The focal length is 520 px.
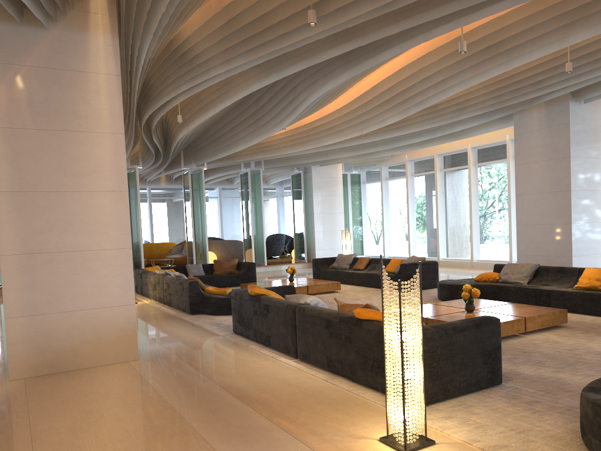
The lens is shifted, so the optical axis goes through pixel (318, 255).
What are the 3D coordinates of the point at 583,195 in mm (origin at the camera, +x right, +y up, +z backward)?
(5080, 1144, -9972)

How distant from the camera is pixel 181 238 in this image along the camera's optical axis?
2339 centimetres

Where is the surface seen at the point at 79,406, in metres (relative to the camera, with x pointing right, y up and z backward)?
(-1.97, -1.24, -4.29)

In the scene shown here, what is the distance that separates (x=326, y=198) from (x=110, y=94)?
507 inches

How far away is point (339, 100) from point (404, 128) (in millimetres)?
1920

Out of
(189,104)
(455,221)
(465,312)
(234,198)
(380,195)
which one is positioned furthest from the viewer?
(234,198)

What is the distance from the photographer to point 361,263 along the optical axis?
41.4ft

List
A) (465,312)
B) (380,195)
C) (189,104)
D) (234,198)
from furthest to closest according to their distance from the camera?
(234,198) > (380,195) > (189,104) > (465,312)

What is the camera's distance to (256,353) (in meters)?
5.86

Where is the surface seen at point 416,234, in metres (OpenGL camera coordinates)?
(3.29, 0.70, -17.51)

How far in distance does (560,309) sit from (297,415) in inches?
163

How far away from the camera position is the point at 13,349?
5194mm

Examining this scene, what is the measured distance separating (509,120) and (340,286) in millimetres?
5355

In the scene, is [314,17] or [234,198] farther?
[234,198]

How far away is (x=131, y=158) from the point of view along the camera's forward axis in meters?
16.8

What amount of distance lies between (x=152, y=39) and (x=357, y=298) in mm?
5680

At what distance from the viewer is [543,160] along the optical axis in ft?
33.5

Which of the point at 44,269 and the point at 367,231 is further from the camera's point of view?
the point at 367,231

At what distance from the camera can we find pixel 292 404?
4.10m

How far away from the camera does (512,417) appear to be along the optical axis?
11.8ft

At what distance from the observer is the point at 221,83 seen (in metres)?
8.43

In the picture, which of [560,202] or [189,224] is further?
[189,224]

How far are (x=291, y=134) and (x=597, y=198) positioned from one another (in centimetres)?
731
